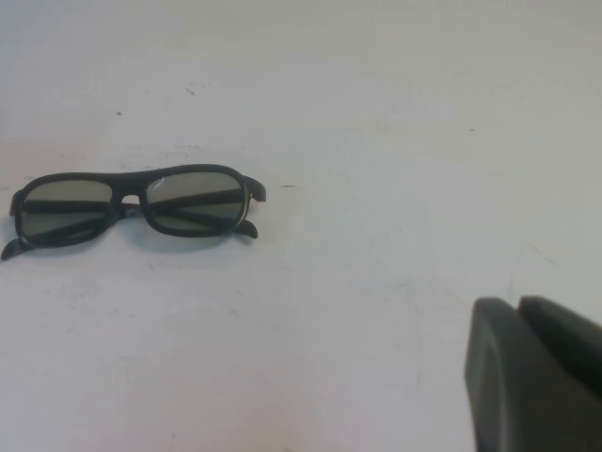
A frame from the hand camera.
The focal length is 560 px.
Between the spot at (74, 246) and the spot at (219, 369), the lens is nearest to the spot at (219, 369).
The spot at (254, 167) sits thirty-nine centimetres from the camera.
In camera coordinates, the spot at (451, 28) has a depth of fifty-seven centimetres.
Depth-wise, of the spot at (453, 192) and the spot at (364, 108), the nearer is the spot at (453, 192).
